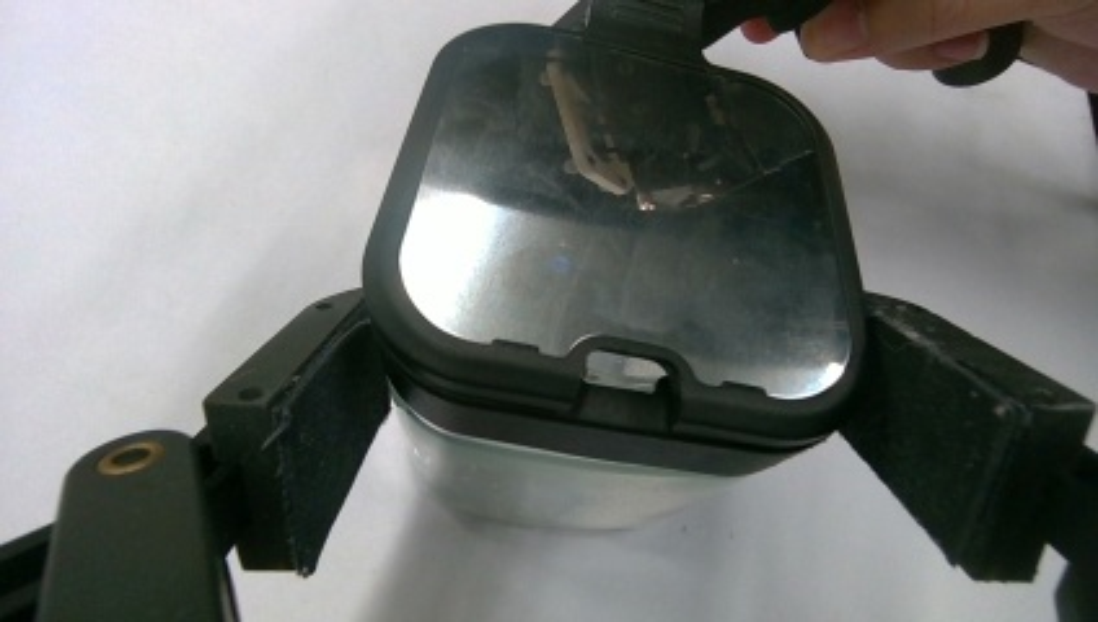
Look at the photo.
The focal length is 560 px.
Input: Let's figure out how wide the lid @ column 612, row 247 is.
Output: ~7.1 cm
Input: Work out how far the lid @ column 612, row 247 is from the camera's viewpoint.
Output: ~8.1 cm
